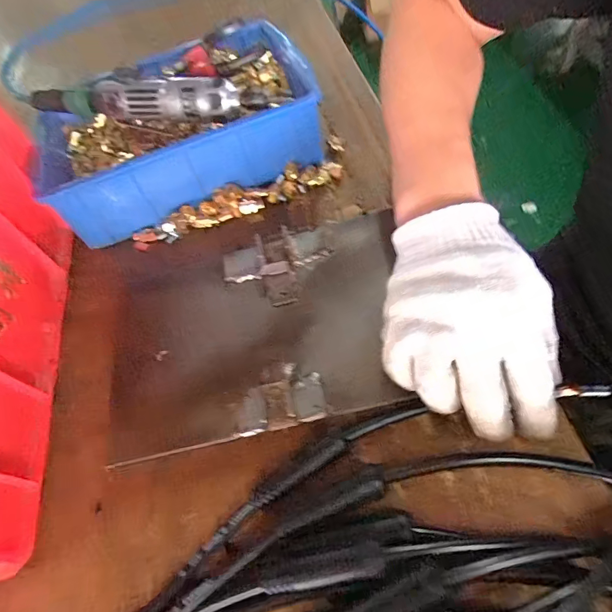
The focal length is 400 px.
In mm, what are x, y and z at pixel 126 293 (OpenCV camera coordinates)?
(-175, -12, 394)

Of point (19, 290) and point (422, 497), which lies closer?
point (422, 497)

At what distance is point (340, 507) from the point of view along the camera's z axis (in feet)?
0.821

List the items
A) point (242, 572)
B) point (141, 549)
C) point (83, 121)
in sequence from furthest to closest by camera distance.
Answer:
point (83, 121), point (141, 549), point (242, 572)

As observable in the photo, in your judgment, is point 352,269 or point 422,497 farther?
point 352,269

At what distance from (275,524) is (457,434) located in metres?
0.136

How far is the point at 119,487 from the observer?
298 millimetres

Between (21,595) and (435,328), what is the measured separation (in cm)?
32.9

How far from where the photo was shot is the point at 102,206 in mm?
397

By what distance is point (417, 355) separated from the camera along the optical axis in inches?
10.03

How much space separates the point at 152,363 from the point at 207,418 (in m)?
0.074

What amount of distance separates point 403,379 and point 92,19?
897 mm

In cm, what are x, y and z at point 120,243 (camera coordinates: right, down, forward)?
(-20.2, -6.8, 44.0)

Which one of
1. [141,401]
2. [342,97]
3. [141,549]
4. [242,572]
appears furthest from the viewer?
[342,97]

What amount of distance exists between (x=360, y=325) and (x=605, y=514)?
0.190 meters

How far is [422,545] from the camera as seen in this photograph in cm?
22.6

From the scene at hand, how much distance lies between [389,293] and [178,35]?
0.764 meters

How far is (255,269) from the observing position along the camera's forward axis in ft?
1.206

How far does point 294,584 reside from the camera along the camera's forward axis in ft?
0.752

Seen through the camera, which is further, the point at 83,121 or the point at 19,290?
the point at 83,121

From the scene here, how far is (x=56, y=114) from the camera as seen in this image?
46.2 centimetres

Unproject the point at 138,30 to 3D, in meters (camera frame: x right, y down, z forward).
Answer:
(-0.320, -0.527, 0.771)

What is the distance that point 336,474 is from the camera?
27.7 centimetres
